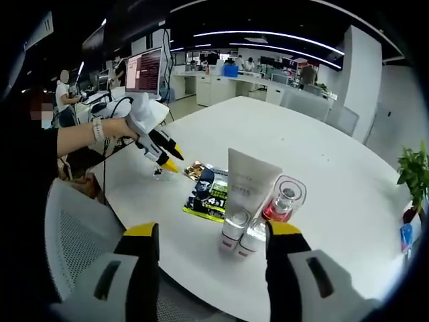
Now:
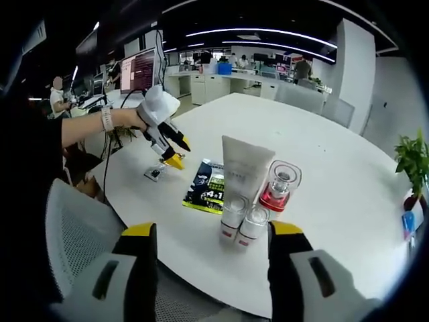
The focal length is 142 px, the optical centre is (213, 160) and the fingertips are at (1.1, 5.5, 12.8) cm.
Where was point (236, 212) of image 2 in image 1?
[238, 226]
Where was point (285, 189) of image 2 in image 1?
[288, 206]
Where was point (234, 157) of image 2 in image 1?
[239, 171]
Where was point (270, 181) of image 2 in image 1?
[274, 197]
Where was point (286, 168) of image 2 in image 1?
[291, 185]
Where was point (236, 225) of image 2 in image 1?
[237, 237]
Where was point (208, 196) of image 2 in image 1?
[210, 203]
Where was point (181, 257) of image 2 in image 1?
[181, 264]
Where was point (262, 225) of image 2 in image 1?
[262, 239]
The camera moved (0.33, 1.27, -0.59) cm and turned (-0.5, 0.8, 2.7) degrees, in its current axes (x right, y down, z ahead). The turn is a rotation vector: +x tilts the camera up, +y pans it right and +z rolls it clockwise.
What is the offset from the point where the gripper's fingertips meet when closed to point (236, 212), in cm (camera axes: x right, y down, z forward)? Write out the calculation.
In image 1: (238, 226)
Lens distortion: too large to triangulate
Depth ≈ 15.7 cm
Right of the camera ≈ 2.8 cm
Down from the camera ≈ 6.2 cm
Offset = (right, down, depth) − fingertips = (2.8, 6.2, 15.7) − (1.1, 5.5, 12.8) = (1.7, 0.7, 2.9) cm
Is that point where the fingertips would close? no
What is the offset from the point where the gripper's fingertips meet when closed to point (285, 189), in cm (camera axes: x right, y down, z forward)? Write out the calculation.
In image 1: (288, 206)
Lens distortion: too large to triangulate
Depth ≈ 14.2 cm
Right of the camera ≈ 8.1 cm
Down from the camera ≈ 3.2 cm
Offset = (right, down, depth) − fingertips = (8.1, 3.2, 14.2) − (1.1, 5.5, 12.8) = (7.0, -2.3, 1.4) cm
Is that point where the fingertips would close? no
